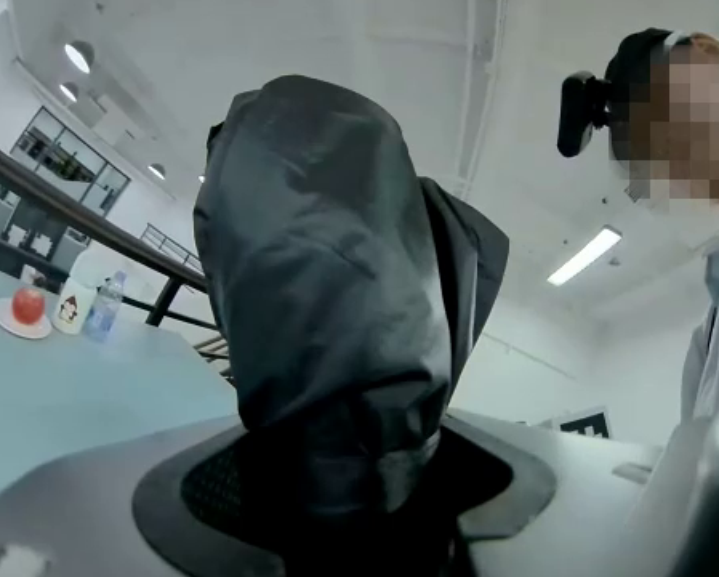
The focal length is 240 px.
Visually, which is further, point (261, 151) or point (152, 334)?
point (152, 334)

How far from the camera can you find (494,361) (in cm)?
327.8

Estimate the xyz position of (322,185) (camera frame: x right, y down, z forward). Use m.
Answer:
(-0.014, -0.040, 0.089)

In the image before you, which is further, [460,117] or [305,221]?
[460,117]

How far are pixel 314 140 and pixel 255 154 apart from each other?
25 millimetres

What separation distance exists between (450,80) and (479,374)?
3.654 metres

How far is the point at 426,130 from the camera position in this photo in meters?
2.608

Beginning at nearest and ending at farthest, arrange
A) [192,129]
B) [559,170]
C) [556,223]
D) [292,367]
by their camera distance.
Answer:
1. [292,367]
2. [559,170]
3. [556,223]
4. [192,129]

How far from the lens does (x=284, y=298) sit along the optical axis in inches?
3.18

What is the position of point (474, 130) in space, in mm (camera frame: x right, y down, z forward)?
(1174, -1593, 2083)

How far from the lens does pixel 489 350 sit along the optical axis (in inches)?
131.50

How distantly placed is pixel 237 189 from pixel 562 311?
478.1 centimetres

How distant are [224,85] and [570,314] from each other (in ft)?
22.130

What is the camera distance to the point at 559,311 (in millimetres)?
3388

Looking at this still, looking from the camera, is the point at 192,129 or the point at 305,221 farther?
the point at 192,129

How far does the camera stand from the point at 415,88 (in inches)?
84.83

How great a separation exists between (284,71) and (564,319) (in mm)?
5577

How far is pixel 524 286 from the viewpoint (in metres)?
3.575

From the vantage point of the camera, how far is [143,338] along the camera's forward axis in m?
0.637

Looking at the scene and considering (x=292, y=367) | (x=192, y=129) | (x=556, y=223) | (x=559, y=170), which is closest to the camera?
(x=292, y=367)

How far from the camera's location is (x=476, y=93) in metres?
1.714

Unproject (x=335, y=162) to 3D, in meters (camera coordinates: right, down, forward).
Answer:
(-0.009, -0.050, 0.090)

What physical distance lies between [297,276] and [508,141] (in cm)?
282.6
